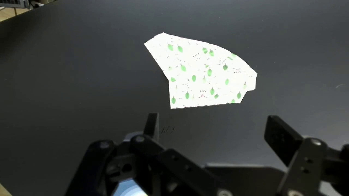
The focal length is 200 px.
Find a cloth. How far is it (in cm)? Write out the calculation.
Position in the image: (202, 71)
Edge pixels: (199, 40), (204, 105)
Size in the image = √((204 - 199)² + (105 - 40)²) = 65 px
Real size ≈ 17.8 cm
Distance = focal length · real size / size in the image = 200 · 17.8 / 65 = 54.8 cm
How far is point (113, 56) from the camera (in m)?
0.485
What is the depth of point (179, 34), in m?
0.482
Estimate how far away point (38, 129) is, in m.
0.540
